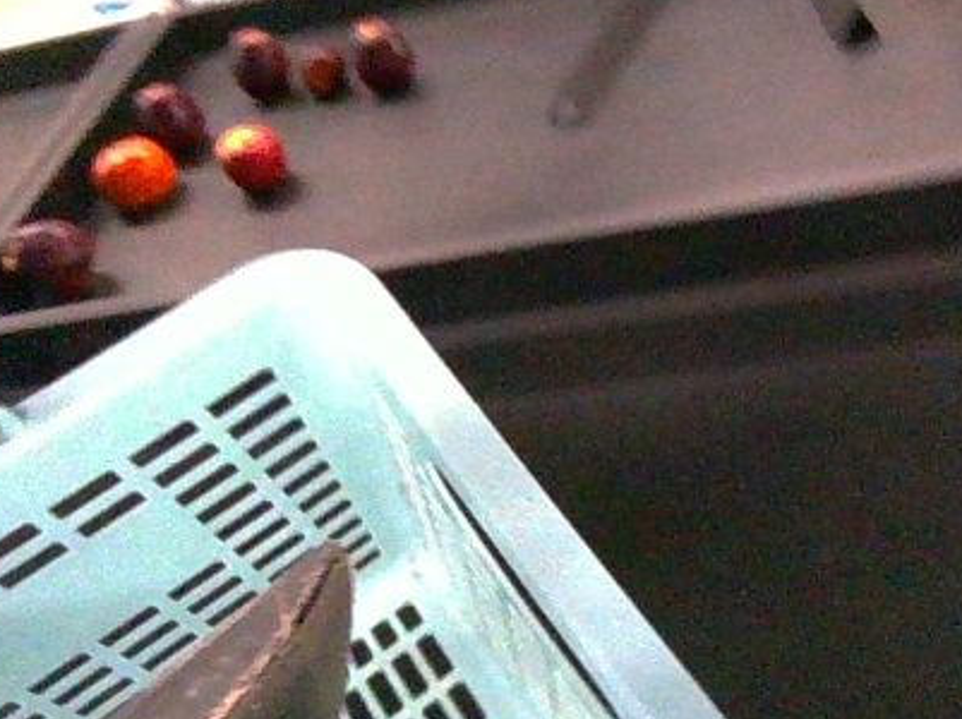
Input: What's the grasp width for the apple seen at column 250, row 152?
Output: 69 millimeters.
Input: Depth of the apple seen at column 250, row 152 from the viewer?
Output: 1069 millimeters.
